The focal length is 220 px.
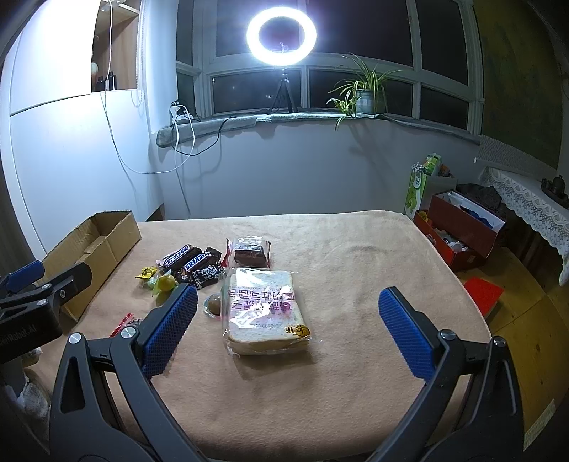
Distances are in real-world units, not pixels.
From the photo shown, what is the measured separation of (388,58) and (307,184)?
1270 millimetres

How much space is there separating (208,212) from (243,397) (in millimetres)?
830

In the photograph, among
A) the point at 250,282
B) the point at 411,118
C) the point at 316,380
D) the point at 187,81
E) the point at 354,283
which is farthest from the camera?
the point at 411,118

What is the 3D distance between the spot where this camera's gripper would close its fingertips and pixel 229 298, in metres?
0.118

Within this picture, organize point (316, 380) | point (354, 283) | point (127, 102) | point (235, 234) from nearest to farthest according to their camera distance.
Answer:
point (316, 380) < point (354, 283) < point (235, 234) < point (127, 102)

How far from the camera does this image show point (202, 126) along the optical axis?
0.720m

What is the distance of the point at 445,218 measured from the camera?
63.8cm

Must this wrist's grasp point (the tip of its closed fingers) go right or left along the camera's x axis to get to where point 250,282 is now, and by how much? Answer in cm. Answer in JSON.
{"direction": "left", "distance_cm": 4.3}

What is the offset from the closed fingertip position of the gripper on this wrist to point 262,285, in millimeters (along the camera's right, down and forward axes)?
(-29, 33, 115)

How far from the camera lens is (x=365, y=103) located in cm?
67.1

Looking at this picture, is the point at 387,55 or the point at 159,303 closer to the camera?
the point at 159,303

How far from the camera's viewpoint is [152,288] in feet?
0.911

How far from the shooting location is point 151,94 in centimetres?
66.0

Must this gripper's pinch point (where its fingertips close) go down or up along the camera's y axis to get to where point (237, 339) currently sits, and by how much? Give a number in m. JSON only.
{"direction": "down", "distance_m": 0.071}

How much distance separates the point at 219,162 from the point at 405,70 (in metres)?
1.489

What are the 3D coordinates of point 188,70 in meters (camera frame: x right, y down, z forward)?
(-0.595, -0.935, 0.981)

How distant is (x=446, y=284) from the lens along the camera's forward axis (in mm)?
258

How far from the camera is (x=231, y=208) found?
2.922 ft

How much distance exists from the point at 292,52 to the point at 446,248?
35.36 inches

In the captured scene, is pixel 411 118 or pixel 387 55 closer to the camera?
pixel 387 55

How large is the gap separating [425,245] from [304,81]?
4.467 feet

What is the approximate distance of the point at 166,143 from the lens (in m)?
0.733

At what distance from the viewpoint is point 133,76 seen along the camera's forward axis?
0.551 m

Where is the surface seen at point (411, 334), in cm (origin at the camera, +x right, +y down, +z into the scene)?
(5.1, 4.5, 7.0)

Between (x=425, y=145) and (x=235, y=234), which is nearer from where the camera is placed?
(x=235, y=234)

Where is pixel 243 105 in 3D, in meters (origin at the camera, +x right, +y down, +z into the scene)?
(-0.302, -0.834, 1.350)

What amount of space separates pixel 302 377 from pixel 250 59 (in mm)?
1615
